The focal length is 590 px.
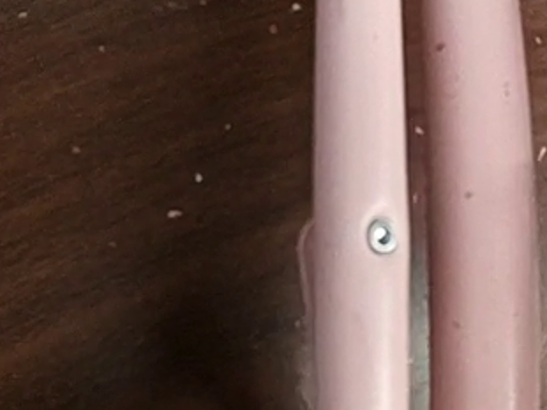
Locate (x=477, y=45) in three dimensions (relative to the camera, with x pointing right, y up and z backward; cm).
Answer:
(3.2, 2.7, -9.0)

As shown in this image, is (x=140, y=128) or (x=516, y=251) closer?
(x=516, y=251)

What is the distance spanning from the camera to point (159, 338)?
12.2 cm

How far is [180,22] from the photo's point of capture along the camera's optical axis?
137mm

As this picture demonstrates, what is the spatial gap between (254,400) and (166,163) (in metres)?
0.055

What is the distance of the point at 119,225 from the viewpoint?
12.4 centimetres

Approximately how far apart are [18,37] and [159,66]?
0.110 feet

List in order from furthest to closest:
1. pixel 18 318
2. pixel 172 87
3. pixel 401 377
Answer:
pixel 172 87
pixel 18 318
pixel 401 377

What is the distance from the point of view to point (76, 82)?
4.95 inches

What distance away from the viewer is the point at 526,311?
0.083 meters

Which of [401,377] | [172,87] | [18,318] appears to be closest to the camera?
[401,377]

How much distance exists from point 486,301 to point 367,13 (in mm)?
46

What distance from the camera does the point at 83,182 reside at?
0.123m

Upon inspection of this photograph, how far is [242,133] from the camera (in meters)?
0.137

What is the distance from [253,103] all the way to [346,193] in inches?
2.64

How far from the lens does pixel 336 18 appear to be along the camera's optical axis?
84 millimetres

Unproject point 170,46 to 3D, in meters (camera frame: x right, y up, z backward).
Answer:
(-0.025, 0.037, -0.135)

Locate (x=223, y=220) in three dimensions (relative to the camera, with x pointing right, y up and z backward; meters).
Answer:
(-0.011, -0.003, -0.132)

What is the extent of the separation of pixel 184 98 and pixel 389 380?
8.4cm

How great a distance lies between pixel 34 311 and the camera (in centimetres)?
11.4

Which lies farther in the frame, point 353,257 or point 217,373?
point 217,373

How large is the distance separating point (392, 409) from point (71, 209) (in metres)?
0.079

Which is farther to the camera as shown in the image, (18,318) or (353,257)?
(18,318)
